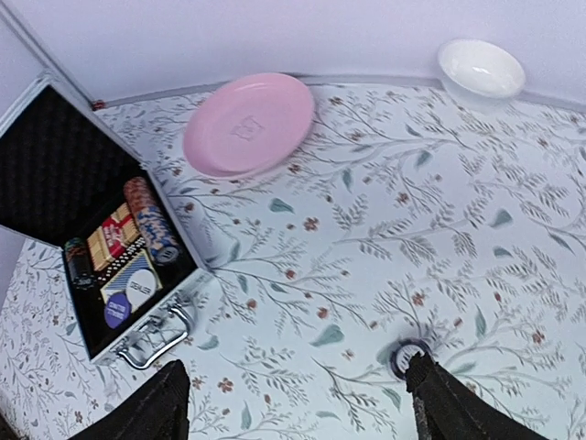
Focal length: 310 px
Which half of a mirrored copy of this photo contains the case handle, left or right?
=> right
To close the horizontal gap between the case handle and the gripper by moving only the case handle, should it be shifted right or left?
=> right
